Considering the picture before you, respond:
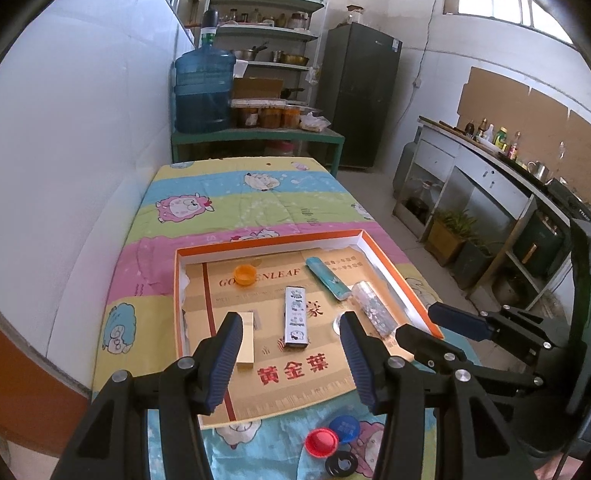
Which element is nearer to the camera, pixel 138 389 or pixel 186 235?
pixel 138 389

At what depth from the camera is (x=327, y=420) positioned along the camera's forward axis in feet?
0.58

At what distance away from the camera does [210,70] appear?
28.67 inches

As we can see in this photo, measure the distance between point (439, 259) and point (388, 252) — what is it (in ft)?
3.60

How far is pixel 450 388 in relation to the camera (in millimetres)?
58

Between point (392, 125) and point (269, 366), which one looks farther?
point (392, 125)

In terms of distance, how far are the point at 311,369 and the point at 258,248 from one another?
0.18m

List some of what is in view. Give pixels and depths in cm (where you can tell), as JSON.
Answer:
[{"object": "red cap", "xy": [321, 441], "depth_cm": 15.6}, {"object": "table", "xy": [227, 202], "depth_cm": 46.0}, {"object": "black ring-shaped cap", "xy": [342, 464]}, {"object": "blue cap", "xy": [346, 428], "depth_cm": 16.3}]

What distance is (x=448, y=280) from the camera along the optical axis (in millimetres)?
1145

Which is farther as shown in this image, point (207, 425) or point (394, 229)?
point (394, 229)

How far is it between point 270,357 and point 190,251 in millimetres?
176

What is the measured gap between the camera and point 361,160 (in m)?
2.23

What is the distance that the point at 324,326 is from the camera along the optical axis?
0.27 metres

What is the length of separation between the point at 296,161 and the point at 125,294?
0.60 m

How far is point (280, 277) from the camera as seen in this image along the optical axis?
0.32m

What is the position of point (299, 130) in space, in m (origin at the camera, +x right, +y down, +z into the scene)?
(0.022, -0.529, 1.044)

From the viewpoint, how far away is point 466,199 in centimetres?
124.4

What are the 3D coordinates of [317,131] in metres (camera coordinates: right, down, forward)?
(0.108, -0.531, 1.062)
